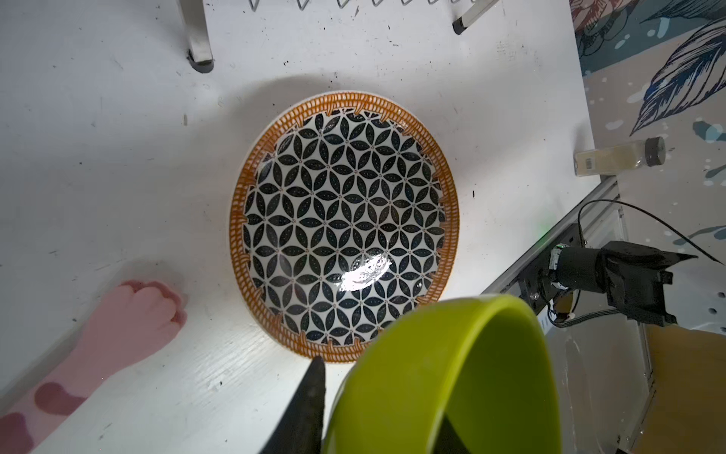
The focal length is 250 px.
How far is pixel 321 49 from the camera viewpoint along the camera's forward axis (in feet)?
0.80

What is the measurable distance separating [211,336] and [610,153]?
0.62 meters

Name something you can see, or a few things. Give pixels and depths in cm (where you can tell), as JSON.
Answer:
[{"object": "counter", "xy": [118, 157], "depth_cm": 17.3}, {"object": "lime bowl", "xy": [439, 377]}, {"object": "patterned plate", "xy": [345, 220], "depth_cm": 23.1}]

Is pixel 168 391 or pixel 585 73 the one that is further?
pixel 585 73

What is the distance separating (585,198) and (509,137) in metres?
0.26

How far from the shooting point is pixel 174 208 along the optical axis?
7.40 inches

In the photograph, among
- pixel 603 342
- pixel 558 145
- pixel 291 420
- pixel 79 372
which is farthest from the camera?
pixel 603 342

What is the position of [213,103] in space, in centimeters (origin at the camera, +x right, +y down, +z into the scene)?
(-11.6, -8.6, 20.1)

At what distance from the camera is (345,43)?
10.07 inches

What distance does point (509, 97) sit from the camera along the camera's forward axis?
387mm

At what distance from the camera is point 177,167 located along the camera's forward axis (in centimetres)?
18.9

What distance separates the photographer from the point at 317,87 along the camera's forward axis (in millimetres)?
241

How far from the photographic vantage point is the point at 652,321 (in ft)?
1.01

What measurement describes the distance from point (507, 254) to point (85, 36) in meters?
0.48

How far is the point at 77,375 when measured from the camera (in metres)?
0.15

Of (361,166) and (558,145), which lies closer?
(361,166)

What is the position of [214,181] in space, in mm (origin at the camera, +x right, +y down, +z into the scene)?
(-115, -29, 200)

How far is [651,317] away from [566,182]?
0.784ft
